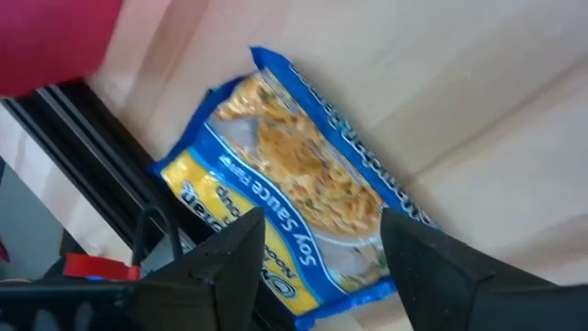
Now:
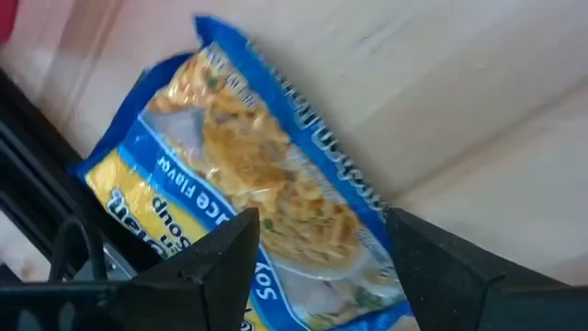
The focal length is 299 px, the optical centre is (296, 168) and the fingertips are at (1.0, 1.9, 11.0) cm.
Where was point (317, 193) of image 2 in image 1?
[346, 177]
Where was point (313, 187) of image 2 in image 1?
[343, 172]
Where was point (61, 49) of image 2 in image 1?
[141, 73]
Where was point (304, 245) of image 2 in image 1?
[337, 218]
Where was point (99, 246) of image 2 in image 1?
[175, 227]
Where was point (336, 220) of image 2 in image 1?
[361, 197]
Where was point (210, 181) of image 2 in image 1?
[263, 172]
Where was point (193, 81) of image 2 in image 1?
[249, 95]
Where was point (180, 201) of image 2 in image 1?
[238, 189]
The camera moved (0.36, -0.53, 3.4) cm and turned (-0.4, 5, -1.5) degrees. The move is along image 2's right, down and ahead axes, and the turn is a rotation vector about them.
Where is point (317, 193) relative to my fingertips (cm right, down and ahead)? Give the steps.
Match in image 1: (346, 177)
Lens distortion: small
With the camera's turn undone = (346, 177) rotated by (0.4, -5, 1.5) degrees = (319, 176)
Parallax in y = 176 - 193 = -17 px
Pixels from centre = 176 - 168 = 8 px
Depth = (focal length * move down - pixels from centre * move ahead) / parallax = (299 * (-0.53) - 8 * 3.4) / (-17) = (-158.47 - 27.2) / (-17) = -185.67 / (-17) = 10.9 cm
Right of the camera = (x - centre x) * depth / focal length = (317 - 296) * 10.9 / 299 = 0.8 cm
Down from the camera = (y - centre y) * depth / focal length = (193 - 168) * 10.9 / 299 = 0.9 cm
Offset = (right, down, depth) - fingertips = (0.8, 0.9, 10.9) - (1.0, 1.9, 11.0) = (-0.2, -1.0, -0.1) cm
Would the fingertips close on that exact spot? yes
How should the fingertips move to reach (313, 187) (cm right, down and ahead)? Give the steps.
Match in image 1: (343, 172)
Lens distortion: small
With the camera's turn undone = (343, 172) rotated by (0.4, -5, 1.5) degrees = (316, 171)
Parallax in y = 171 - 187 = -16 px
Pixels from centre = 171 - 168 = 3 px
Depth = (focal length * move down - pixels from centre * move ahead) / parallax = (299 * (-0.53) - 3 * 3.4) / (-16) = (-158.47 - 10.2) / (-16) = -168.67 / (-16) = 10.5 cm
Right of the camera = (x - centre x) * depth / focal length = (313 - 296) * 10.5 / 299 = 0.6 cm
Down from the camera = (y - centre y) * depth / focal length = (187 - 168) * 10.5 / 299 = 0.7 cm
Offset = (right, down, depth) - fingertips = (0.6, 0.7, 10.5) - (1.0, 1.9, 11.0) = (-0.4, -1.2, -0.5) cm
Would the fingertips close on that exact spot? maybe
